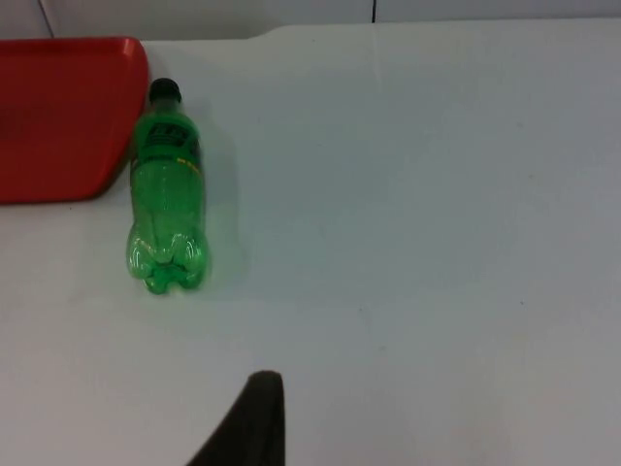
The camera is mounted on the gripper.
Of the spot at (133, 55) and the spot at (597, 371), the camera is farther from the spot at (133, 55).
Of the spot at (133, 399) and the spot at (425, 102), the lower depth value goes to the spot at (133, 399).
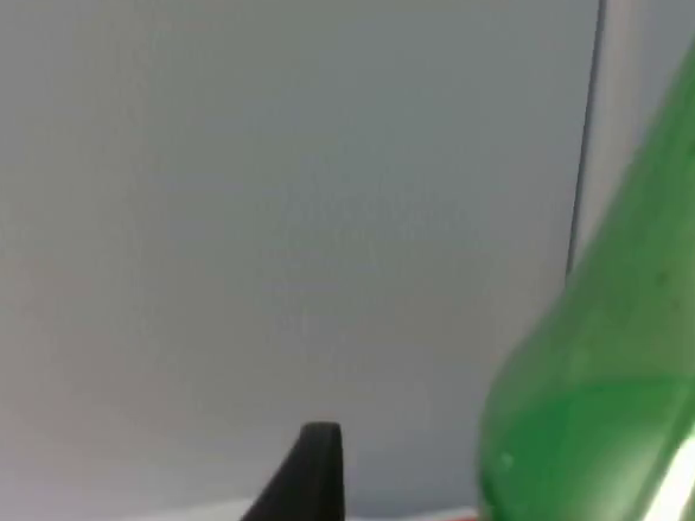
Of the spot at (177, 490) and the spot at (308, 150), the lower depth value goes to the spot at (308, 150).
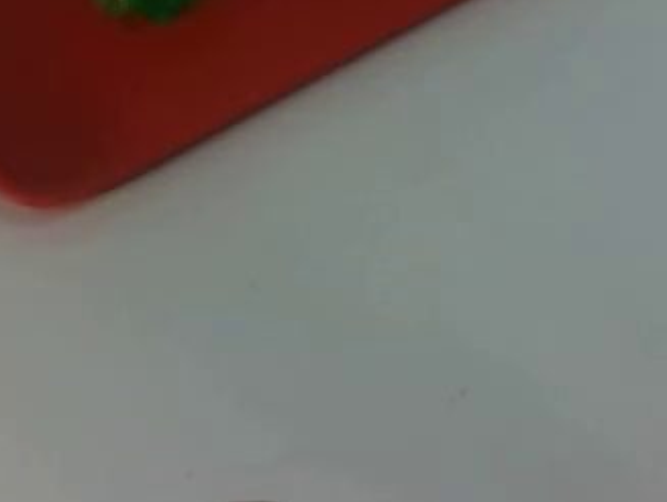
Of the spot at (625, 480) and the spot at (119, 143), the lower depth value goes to the spot at (625, 480).
